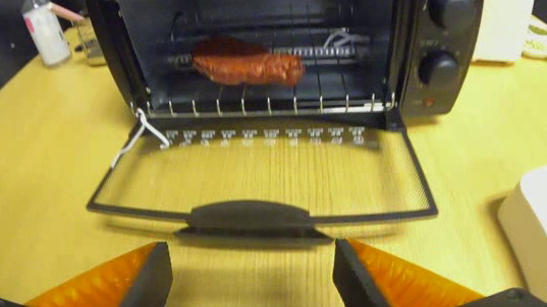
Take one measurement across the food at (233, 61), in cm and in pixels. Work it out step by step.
Physical span ≈ 10.2 cm
Opposite edges: (191, 61), (301, 63)
Span in the image = √((301 − 191)² + (63 − 61)²) = 110 px
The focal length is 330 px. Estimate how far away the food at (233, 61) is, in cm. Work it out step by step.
Depth = focal length × physical span / span in the image = 330 × 10.2 / 110 = 30.6 cm
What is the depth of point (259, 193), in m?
0.263
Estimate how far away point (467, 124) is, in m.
0.285
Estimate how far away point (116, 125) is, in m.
0.368
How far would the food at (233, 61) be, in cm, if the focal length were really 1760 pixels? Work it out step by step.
Depth = focal length × physical span / span in the image = 1760 × 10.2 / 110 = 163.2 cm
